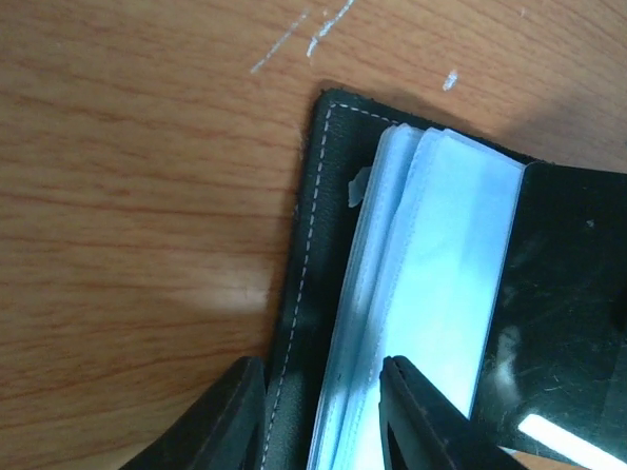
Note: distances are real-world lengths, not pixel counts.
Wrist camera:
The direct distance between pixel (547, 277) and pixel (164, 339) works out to 9.6 centimetres.
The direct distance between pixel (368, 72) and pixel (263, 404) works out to 8.2 centimetres.
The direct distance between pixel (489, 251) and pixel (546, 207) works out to 1.9 centimetres.
